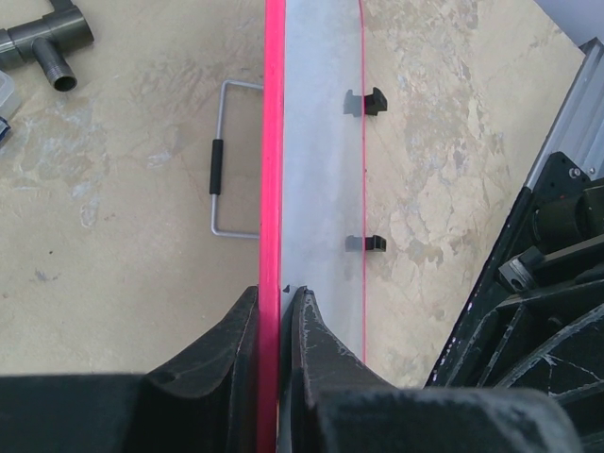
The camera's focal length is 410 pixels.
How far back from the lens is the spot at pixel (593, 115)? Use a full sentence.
The distance from the camera to the spot at pixel (593, 115) is 22.0in.

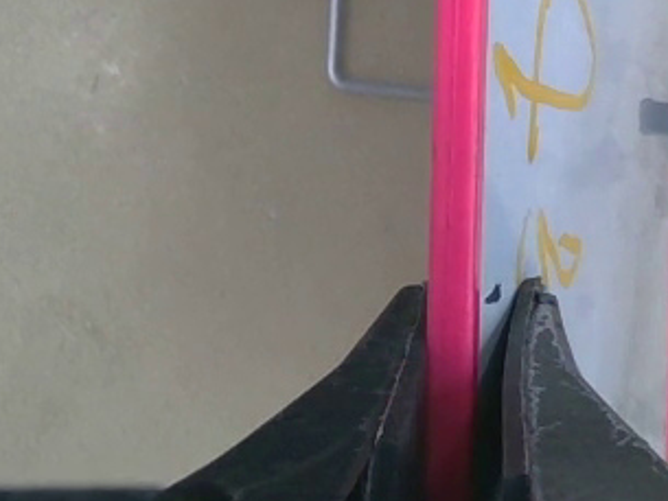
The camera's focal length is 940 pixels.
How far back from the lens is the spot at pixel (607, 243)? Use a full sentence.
The distance from the camera to the spot at pixel (607, 243) is 7.9in.

